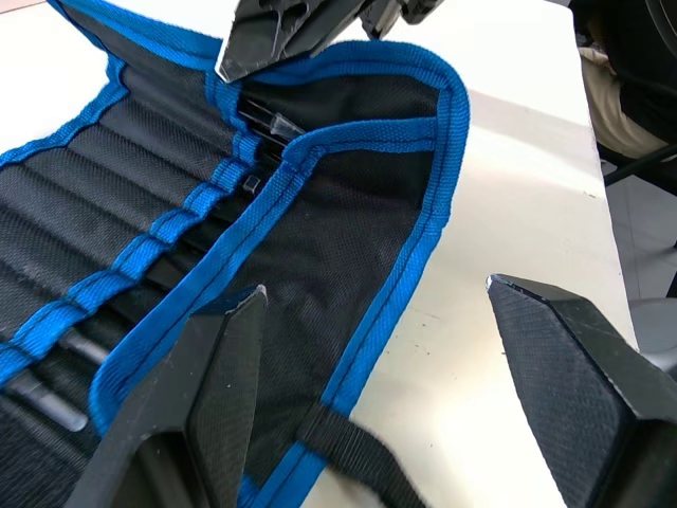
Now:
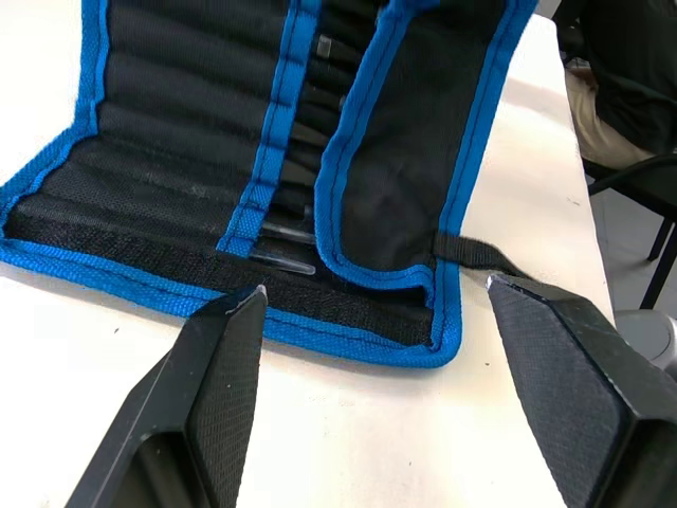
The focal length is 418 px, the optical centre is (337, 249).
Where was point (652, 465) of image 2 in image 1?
on the gripper
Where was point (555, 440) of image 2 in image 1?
on the gripper
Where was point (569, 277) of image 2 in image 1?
[584, 282]
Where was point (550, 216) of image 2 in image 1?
[565, 216]
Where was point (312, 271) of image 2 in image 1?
moved
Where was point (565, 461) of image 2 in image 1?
on the gripper
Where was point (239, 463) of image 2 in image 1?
on the gripper
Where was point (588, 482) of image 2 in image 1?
on the gripper
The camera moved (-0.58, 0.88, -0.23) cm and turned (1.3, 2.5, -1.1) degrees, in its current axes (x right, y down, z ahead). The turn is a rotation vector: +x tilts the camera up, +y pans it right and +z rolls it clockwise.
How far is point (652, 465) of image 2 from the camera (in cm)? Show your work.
In image 1: it moves with the camera, so can't triangulate
Depth ~ 5.7 cm
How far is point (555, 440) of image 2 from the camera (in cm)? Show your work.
In image 1: it moves with the camera, so can't triangulate
Depth ~ 7.2 cm
